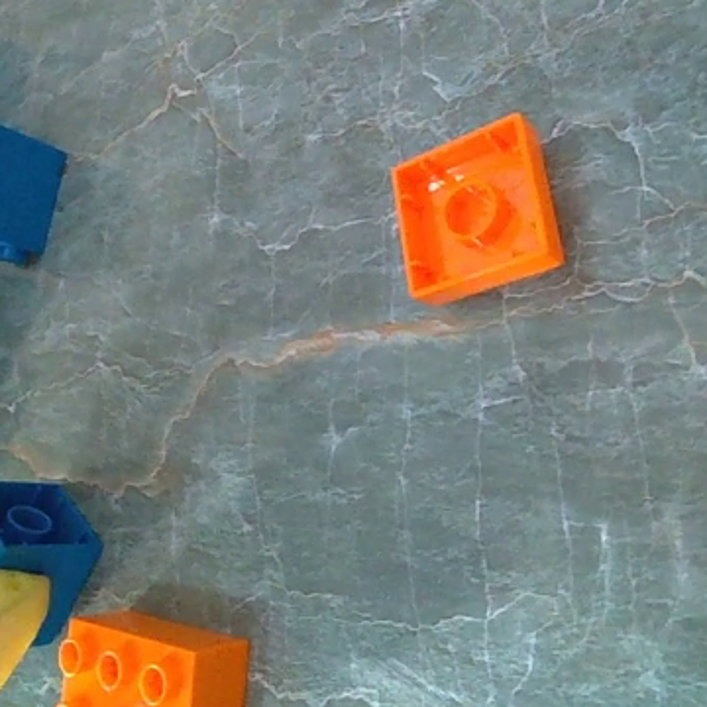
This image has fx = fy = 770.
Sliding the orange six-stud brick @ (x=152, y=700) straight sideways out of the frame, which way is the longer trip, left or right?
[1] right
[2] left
1
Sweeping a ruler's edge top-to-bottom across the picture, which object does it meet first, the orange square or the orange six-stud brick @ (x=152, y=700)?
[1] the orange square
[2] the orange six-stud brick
1
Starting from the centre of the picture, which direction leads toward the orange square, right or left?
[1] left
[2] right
2
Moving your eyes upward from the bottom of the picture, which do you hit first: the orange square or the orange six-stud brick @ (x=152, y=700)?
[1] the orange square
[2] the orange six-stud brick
2
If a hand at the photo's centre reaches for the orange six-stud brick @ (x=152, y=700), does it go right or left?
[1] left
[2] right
1
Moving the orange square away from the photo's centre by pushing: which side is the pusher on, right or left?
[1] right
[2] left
2
